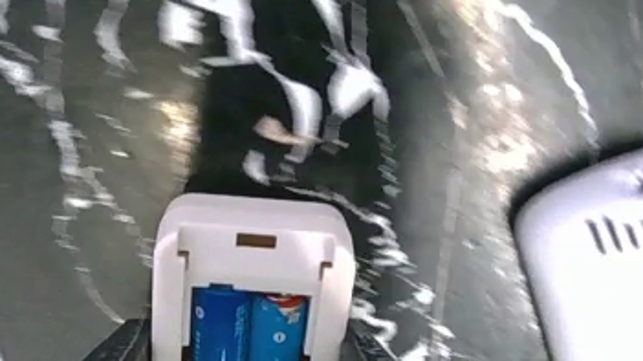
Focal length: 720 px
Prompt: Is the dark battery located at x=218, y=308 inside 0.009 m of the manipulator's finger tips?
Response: No.

